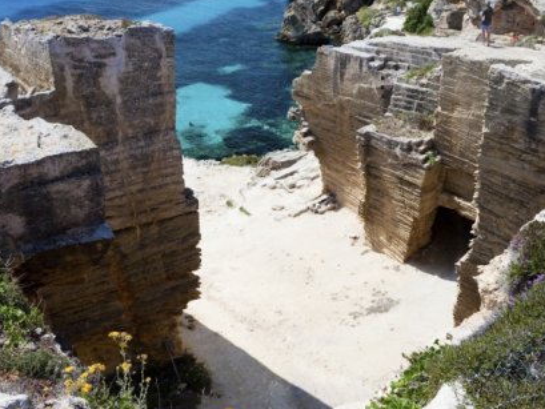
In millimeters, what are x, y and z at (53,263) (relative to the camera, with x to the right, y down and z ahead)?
(-2613, 708, 7249)

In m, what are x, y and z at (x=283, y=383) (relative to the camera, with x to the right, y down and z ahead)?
(0.22, 3.42, 11.31)

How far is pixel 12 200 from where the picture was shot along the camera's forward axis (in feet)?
22.4

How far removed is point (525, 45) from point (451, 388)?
16.5 m

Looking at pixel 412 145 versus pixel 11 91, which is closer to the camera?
pixel 11 91

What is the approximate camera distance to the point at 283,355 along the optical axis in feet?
39.9

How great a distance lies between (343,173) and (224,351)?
697 centimetres

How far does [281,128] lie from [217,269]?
1511cm

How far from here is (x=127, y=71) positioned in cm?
911

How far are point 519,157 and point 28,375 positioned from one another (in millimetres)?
9911

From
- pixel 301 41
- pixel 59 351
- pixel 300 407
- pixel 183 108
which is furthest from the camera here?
pixel 301 41

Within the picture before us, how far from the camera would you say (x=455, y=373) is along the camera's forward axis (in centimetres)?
423

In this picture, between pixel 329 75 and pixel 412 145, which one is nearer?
pixel 412 145

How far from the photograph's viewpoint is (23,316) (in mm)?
5291

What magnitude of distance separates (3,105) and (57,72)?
0.88m

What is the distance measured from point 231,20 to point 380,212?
4029 cm

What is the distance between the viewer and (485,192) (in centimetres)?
1240

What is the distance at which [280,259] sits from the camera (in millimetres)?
15506

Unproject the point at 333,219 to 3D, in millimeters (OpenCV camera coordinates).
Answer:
(1776, 426, 17031)

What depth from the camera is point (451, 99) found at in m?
13.4

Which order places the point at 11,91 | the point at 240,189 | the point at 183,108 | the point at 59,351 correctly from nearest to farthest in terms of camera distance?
the point at 59,351
the point at 11,91
the point at 240,189
the point at 183,108

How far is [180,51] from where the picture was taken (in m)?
41.5

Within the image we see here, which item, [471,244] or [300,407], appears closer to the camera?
[300,407]
